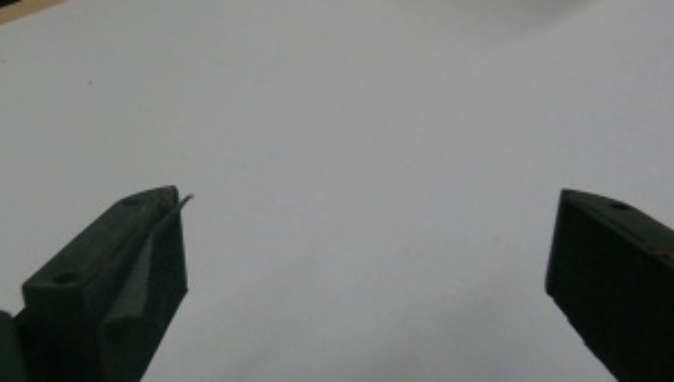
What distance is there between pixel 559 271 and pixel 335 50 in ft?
0.682

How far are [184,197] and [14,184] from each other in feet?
0.291

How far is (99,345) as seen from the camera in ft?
0.221

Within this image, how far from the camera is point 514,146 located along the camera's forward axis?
0.701 ft

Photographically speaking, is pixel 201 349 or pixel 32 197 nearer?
pixel 201 349

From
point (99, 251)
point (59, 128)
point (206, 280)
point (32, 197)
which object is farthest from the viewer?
point (59, 128)

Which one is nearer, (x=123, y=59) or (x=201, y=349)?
(x=201, y=349)

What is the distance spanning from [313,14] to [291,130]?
0.113 m

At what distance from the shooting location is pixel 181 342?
16.2 centimetres

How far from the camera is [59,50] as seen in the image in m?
0.310

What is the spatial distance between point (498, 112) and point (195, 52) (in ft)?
0.589

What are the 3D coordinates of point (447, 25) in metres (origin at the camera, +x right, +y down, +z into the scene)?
(0.064, -0.097, 0.286)

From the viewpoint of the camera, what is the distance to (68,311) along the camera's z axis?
2.56 inches

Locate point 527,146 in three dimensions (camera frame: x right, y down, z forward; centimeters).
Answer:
(8.2, -1.9, 21.3)

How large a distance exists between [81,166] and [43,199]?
23 mm

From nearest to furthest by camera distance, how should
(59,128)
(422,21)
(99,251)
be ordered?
(99,251), (59,128), (422,21)

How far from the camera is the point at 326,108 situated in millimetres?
243

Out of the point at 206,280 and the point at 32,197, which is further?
the point at 32,197

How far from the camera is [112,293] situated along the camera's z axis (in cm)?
7.2

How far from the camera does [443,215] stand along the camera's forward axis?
19.1cm

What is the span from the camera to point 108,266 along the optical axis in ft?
0.233

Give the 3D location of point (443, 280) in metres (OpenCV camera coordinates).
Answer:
(0.037, 0.031, 0.171)

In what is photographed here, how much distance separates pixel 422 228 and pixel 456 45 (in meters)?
0.131
